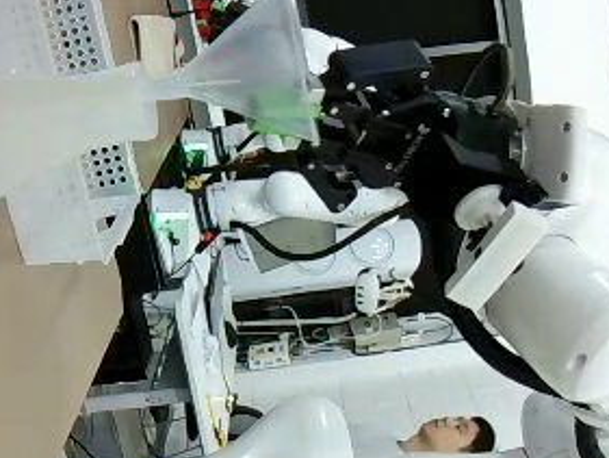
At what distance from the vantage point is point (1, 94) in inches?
16.60

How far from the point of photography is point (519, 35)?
4164 mm

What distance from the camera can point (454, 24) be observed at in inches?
170.29

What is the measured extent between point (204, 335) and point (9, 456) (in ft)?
5.54

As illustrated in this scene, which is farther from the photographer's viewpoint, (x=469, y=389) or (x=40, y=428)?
(x=469, y=389)

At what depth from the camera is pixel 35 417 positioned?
0.61 meters

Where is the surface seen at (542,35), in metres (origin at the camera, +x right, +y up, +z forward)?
(1.329, 1.069, 4.131)

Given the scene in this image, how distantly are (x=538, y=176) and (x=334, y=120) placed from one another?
13.6 cm

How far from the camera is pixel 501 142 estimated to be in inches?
19.91

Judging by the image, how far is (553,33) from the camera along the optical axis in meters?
4.13

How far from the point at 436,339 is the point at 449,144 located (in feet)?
15.50

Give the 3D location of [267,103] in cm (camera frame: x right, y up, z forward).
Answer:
(-2.0, 7.1, 44.0)

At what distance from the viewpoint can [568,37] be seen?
4.13 meters

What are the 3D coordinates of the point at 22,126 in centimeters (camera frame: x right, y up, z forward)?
(-15.8, 6.1, 42.4)

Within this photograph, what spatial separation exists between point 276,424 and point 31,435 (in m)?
0.39

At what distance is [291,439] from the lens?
900mm

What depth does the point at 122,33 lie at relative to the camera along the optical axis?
181.2cm

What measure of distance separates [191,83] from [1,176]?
4.89 inches

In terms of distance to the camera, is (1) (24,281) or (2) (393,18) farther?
(2) (393,18)

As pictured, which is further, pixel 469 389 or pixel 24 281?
pixel 469 389

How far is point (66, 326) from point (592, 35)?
159.34 inches
